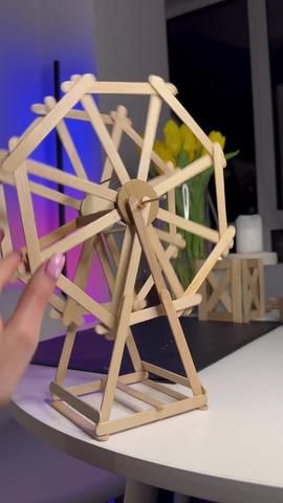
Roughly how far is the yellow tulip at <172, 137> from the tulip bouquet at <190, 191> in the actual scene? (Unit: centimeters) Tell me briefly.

Looks like 8 cm.

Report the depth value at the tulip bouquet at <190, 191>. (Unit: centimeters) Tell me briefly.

The depth is 138 cm.

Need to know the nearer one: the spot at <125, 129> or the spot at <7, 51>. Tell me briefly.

The spot at <125, 129> is closer to the camera.

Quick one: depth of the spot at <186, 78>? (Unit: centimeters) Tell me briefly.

It's about 182 cm away.

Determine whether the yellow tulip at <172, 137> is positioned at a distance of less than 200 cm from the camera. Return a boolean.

True

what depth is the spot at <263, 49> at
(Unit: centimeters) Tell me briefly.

It's roughly 172 cm from the lens.

